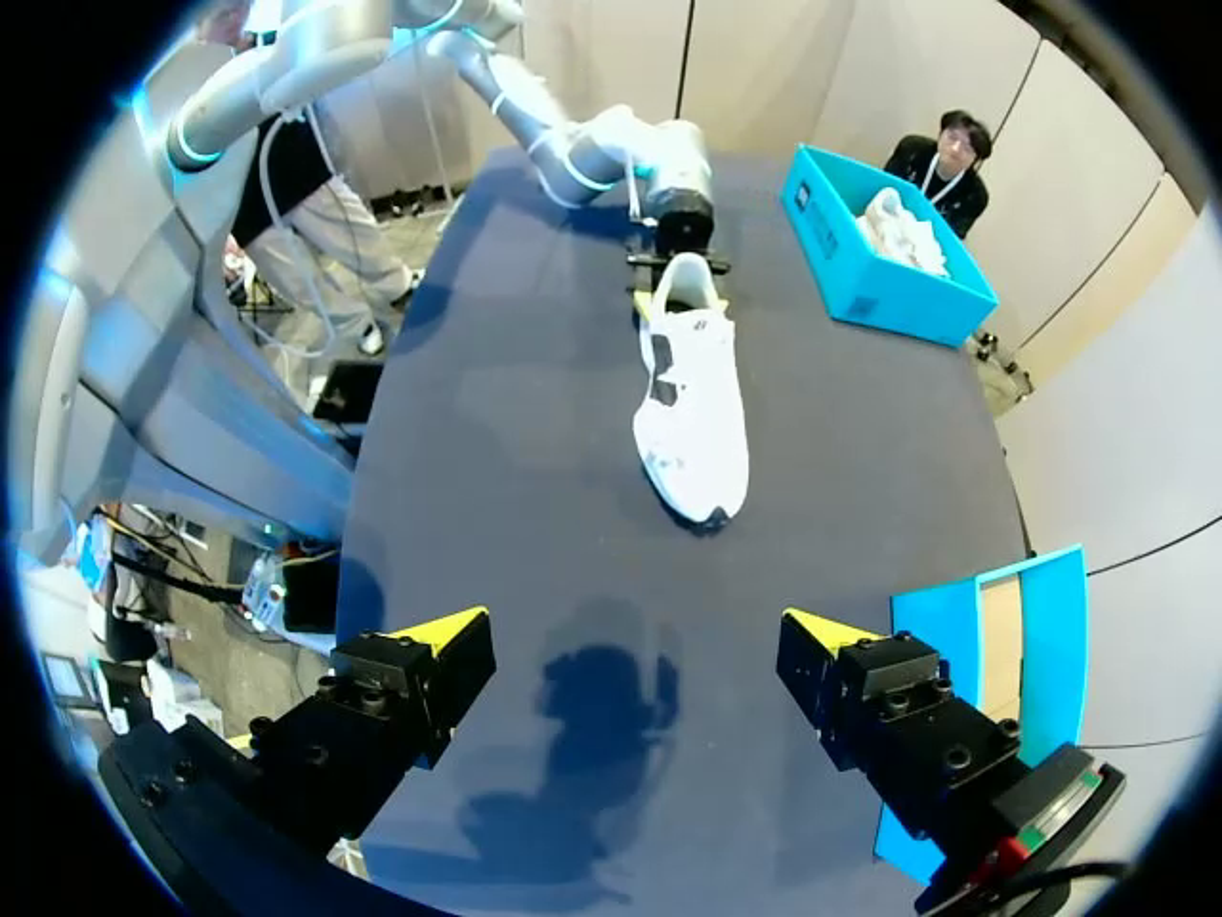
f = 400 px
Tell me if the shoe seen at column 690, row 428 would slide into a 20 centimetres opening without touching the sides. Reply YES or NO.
YES
